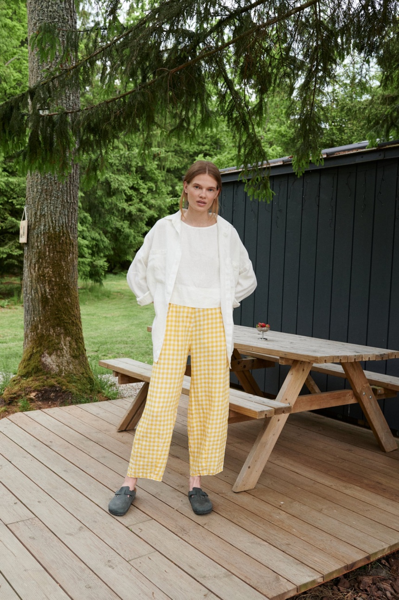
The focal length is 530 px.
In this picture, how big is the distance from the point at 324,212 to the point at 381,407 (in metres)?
1.76

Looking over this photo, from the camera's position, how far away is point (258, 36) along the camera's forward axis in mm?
3389

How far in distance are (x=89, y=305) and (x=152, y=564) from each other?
40.1ft

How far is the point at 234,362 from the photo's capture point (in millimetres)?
4453

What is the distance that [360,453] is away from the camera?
12.6ft

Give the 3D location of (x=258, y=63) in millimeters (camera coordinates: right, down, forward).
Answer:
(411, -1642, 3713)

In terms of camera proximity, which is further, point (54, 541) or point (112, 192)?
point (112, 192)

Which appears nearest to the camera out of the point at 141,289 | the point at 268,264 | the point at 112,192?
the point at 141,289

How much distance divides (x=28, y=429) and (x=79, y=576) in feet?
7.01

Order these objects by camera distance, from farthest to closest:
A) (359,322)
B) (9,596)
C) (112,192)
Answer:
1. (112,192)
2. (359,322)
3. (9,596)

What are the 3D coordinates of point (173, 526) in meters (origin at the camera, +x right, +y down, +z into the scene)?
(-0.13, 1.11, 2.61)

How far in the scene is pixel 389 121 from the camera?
4.55 meters

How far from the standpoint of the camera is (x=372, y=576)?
7.86 feet

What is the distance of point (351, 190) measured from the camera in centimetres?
457

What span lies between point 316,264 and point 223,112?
1646 mm

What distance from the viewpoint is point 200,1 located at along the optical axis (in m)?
3.35

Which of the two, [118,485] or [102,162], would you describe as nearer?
[118,485]

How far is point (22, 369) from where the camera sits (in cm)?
500

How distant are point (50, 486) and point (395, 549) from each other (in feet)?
6.08

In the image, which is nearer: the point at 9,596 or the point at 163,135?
the point at 9,596

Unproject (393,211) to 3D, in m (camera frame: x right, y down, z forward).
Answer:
(1.55, -0.71, 4.27)

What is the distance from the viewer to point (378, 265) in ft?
14.4

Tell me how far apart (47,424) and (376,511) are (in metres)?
2.57
